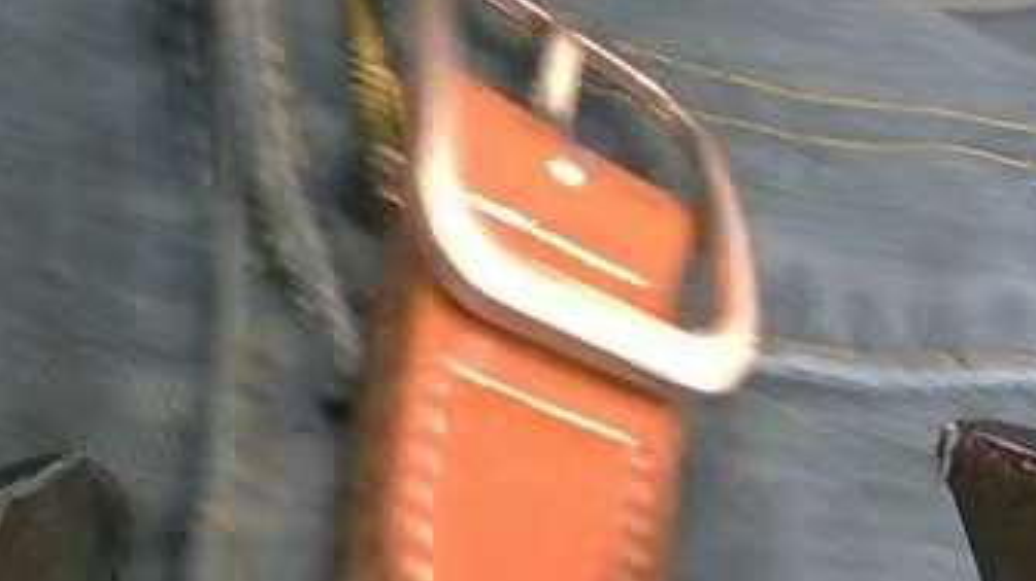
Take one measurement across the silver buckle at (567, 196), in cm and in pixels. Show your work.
Actual span ≈ 4.6 cm
Edges: (413, 96), (758, 320)
Span in pixels = √((758 − 413)² + (320 − 96)²) = 411 px
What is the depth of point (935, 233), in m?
0.181
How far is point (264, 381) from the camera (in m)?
0.115
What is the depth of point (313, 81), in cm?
13.0
